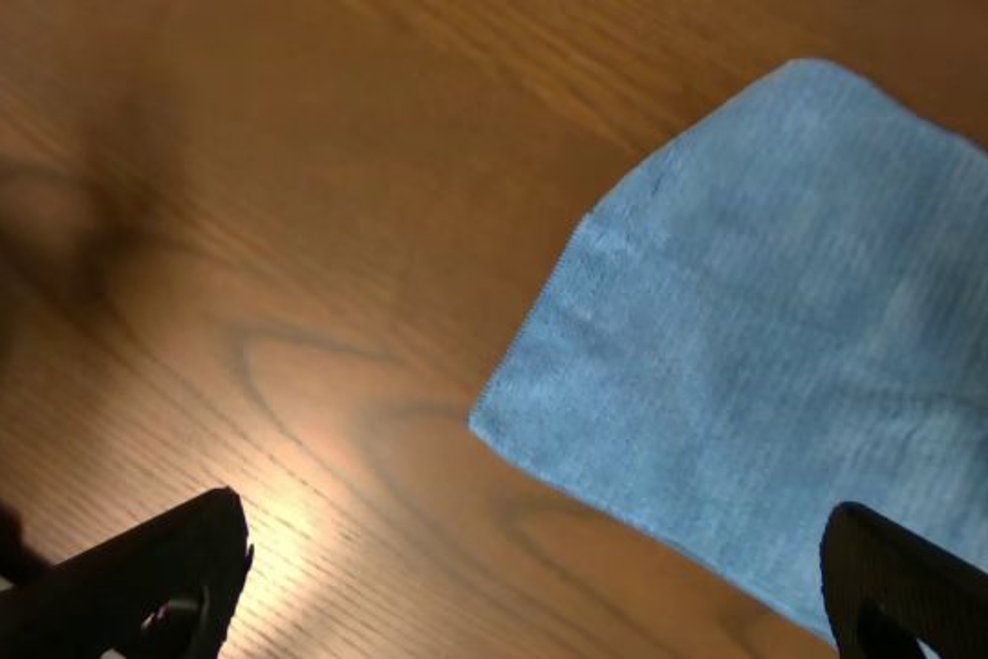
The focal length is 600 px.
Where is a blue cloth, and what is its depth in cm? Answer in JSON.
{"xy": [818, 337], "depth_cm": 34.6}
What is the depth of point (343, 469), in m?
0.340
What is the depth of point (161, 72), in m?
0.374
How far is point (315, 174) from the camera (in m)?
0.364
